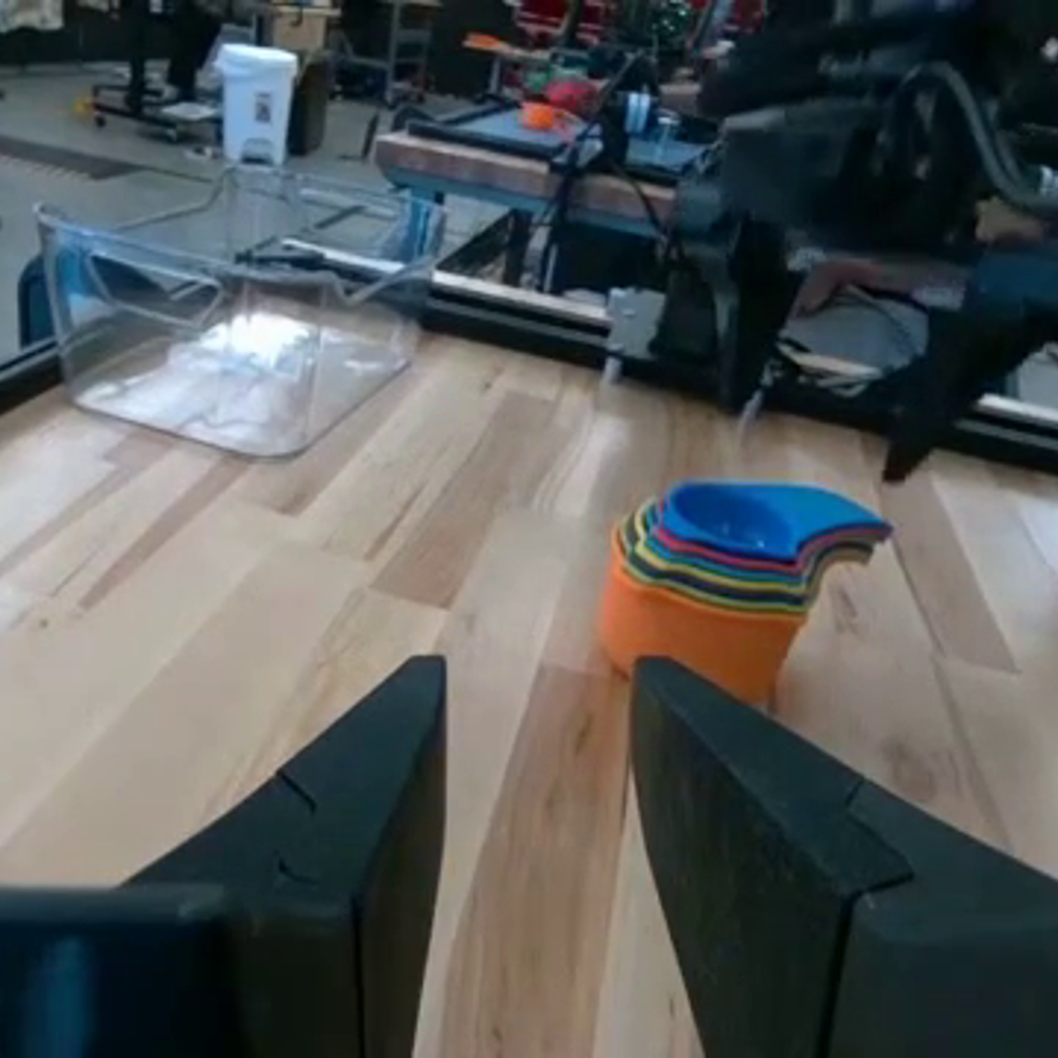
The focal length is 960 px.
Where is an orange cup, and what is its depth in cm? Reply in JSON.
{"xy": [730, 645], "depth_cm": 36.8}
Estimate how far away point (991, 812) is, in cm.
36.2
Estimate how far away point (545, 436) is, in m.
0.615
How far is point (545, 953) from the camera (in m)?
0.278
